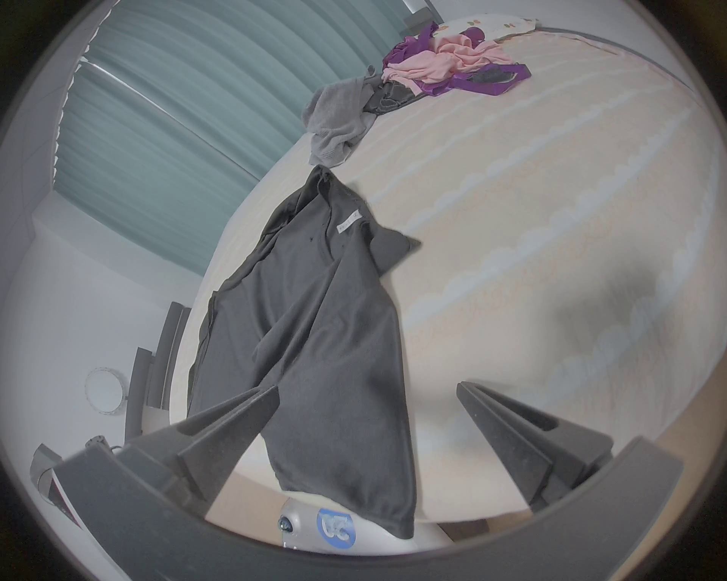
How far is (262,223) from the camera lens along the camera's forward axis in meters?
0.481

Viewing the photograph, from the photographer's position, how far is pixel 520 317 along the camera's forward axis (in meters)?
0.089

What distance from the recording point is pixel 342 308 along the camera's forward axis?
16.1 centimetres

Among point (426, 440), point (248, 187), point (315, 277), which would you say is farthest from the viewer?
point (248, 187)

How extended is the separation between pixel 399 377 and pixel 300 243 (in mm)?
227

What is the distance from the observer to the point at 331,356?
14.8 cm

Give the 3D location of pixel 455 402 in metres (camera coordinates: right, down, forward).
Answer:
(0.051, 0.061, 0.093)

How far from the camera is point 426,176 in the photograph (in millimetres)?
179

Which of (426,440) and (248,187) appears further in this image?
(248,187)

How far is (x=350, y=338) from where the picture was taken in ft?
0.472

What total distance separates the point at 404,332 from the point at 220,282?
62.7cm

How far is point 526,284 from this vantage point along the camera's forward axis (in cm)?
9.3

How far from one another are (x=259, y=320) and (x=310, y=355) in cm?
12.7

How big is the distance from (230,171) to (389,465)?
195.5 centimetres

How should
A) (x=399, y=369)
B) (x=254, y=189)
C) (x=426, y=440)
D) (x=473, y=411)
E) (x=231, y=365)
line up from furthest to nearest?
(x=254, y=189)
(x=231, y=365)
(x=399, y=369)
(x=426, y=440)
(x=473, y=411)

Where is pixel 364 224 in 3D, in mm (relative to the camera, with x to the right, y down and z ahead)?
(2, -65, 187)

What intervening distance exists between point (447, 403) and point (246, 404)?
0.100 meters

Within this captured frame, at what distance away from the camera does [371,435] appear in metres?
0.107

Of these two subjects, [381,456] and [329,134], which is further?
[329,134]

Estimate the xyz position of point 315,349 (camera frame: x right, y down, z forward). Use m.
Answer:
(-0.040, 0.050, 0.162)

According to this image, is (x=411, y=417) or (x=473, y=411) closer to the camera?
(x=473, y=411)

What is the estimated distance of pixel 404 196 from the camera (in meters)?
0.185

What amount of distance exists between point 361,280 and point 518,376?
0.126 m
